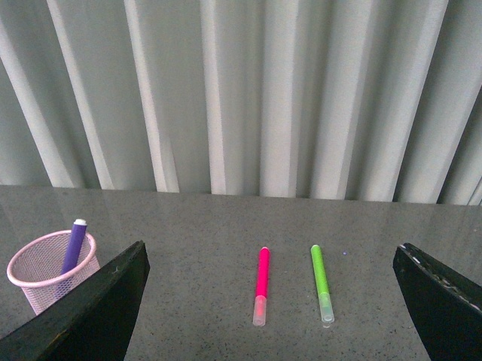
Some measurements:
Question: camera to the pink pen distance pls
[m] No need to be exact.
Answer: 0.44m

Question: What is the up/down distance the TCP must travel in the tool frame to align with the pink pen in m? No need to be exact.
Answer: down by 0.26m

